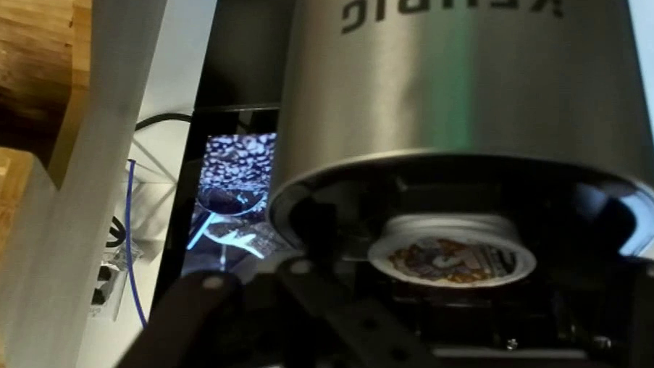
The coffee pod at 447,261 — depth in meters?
~0.165 meters
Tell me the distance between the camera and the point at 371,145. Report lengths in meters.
~0.125 meters
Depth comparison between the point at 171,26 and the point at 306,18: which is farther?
the point at 171,26
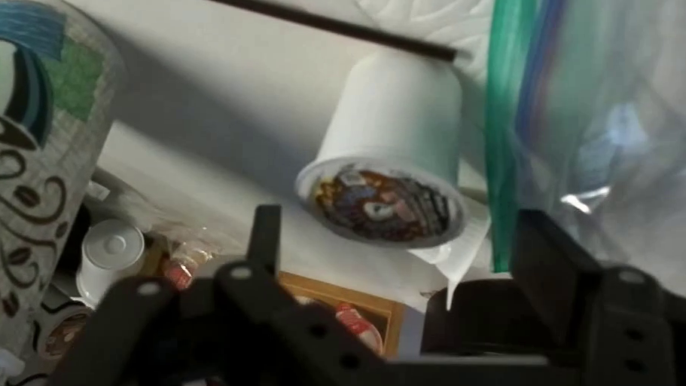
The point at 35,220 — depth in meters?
~0.160 meters
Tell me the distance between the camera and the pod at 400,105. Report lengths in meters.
~0.154 meters
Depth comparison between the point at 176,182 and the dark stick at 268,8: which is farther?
the point at 176,182
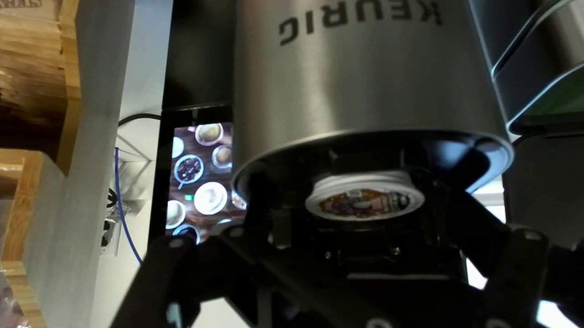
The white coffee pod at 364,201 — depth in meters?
~0.148 meters
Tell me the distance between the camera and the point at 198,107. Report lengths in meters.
~0.254 meters
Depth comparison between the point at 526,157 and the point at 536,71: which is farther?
the point at 526,157
